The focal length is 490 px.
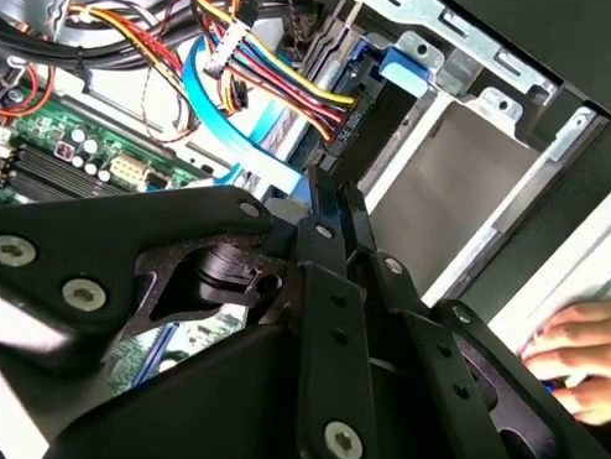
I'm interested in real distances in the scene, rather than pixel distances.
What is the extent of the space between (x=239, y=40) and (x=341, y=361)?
10.9 centimetres

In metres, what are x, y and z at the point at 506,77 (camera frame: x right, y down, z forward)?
(0.065, -0.049, 0.159)

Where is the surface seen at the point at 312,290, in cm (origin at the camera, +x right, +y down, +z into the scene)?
(0.1, 1.2, 9.3)

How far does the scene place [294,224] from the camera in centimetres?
13.0

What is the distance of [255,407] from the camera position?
0.238 ft

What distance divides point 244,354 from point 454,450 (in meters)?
0.036

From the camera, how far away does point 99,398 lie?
2.74 inches

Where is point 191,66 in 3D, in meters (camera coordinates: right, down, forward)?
(-0.038, -0.054, 0.161)

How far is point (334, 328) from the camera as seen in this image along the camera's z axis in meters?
0.086

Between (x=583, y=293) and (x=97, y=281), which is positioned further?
(x=583, y=293)

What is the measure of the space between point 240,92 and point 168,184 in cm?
8.5

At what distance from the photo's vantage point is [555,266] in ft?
1.296

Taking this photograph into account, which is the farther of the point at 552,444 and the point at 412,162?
the point at 412,162

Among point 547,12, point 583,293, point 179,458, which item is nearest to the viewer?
point 179,458

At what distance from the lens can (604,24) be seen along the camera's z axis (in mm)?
148

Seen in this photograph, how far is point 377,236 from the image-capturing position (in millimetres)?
331

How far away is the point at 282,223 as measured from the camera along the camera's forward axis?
0.123 metres

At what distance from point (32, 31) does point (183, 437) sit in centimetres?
25.9

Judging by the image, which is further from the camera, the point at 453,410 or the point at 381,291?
the point at 381,291

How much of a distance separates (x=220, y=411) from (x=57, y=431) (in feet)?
0.070

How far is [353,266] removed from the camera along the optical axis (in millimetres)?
132

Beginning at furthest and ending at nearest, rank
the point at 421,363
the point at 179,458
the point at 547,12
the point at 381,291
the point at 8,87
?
the point at 8,87, the point at 547,12, the point at 381,291, the point at 421,363, the point at 179,458

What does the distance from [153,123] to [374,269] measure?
0.242m
